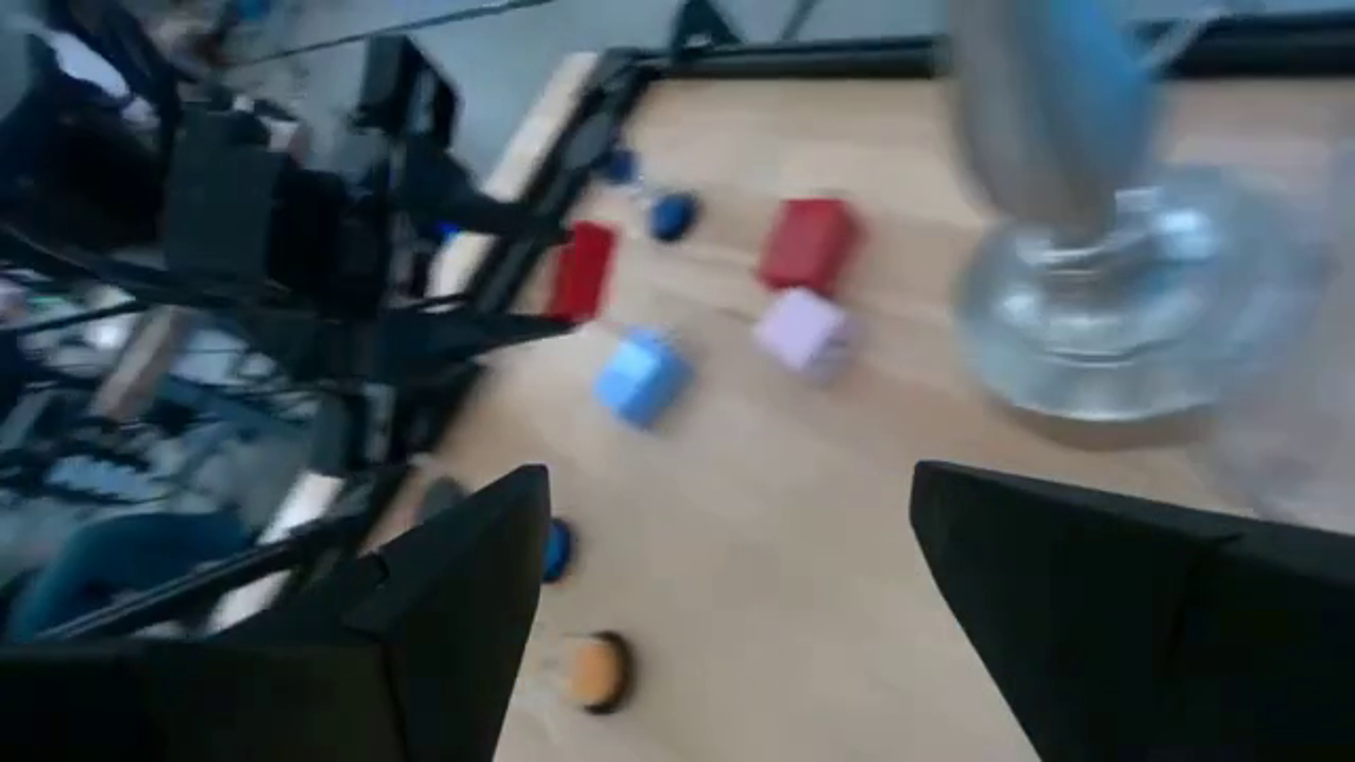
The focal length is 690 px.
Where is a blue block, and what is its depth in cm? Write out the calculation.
Position in the image: (646, 373)
Edges: (612, 411), (669, 345)
Apparent size = √((669 − 612)² + (411 − 345)²) = 87 px
Physical size ≈ 5.7 cm
Distance = focal length × physical size ÷ apparent size = 690 × 5.7 ÷ 87 = 45.2 cm
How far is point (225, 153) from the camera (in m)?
0.226
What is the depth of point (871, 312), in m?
0.395
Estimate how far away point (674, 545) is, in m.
0.412
